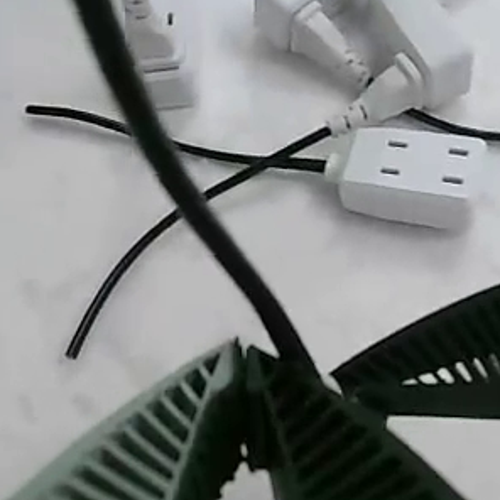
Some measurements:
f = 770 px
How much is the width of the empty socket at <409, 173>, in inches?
To fit around the empty socket at <409, 173>, the fingers should spread 1.2 in.

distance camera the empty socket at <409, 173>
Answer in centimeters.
In camera coordinates, the empty socket at <409, 173> has a depth of 24.5 cm.

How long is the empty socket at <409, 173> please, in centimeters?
The actual length of the empty socket at <409, 173> is close to 5.0 cm.

